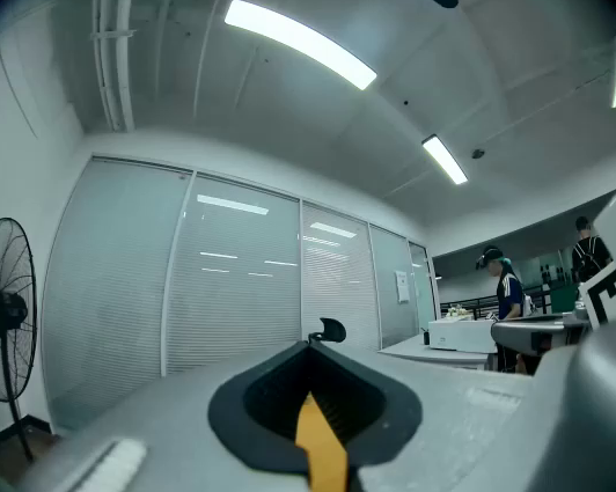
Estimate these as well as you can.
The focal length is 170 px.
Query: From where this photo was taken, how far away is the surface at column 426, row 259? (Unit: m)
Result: Approximately 3.10 meters.
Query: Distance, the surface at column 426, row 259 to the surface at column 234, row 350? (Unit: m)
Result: 3.57 meters
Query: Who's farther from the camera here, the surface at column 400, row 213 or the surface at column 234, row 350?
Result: Farther: the surface at column 400, row 213
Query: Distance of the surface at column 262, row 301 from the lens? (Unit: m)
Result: Somewhere near 1.30 meters.
